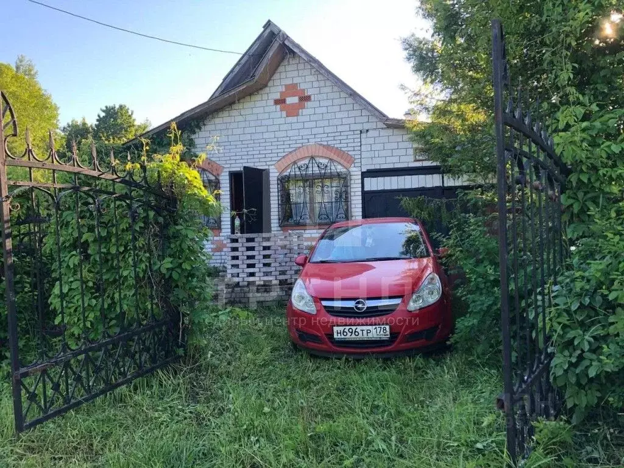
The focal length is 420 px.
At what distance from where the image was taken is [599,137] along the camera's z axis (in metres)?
2.72

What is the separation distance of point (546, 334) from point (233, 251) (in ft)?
17.2

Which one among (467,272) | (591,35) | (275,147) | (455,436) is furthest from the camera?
(275,147)

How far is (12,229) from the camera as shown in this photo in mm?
4195

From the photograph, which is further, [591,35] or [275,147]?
[275,147]

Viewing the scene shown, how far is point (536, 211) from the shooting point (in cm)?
358

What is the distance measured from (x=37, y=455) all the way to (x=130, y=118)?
128 ft

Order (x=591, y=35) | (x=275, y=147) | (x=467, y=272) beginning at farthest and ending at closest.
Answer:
(x=275, y=147), (x=467, y=272), (x=591, y=35)

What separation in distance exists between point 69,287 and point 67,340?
1.71 ft

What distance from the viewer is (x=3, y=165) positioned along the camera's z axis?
8.21 feet

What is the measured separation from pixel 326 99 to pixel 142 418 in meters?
6.40

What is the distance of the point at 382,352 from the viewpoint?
3.77 metres

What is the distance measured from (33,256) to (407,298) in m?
3.46

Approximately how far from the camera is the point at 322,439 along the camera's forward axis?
106 inches

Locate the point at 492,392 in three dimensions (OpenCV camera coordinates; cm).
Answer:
(128, 113, 303)

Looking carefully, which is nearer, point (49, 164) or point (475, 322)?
point (49, 164)

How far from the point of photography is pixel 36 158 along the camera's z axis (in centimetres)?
269

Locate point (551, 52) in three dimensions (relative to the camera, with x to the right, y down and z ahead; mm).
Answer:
(1832, -1394, 3256)

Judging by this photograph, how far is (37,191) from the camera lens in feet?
10.5

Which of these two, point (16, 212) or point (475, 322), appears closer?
point (475, 322)

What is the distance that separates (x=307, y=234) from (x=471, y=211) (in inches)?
116

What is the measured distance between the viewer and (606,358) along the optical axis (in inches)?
86.0

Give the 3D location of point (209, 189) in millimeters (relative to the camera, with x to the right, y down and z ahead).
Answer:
(-2082, -908, 8617)
